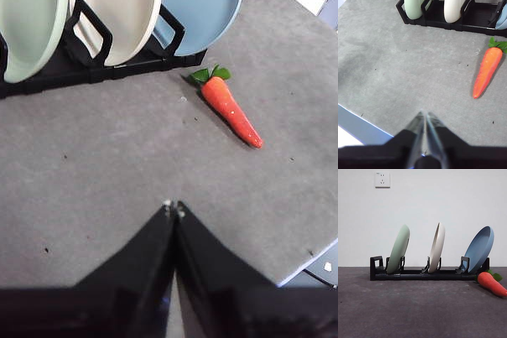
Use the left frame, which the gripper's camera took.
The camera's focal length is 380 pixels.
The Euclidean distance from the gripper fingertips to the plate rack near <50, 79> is 44.3cm.
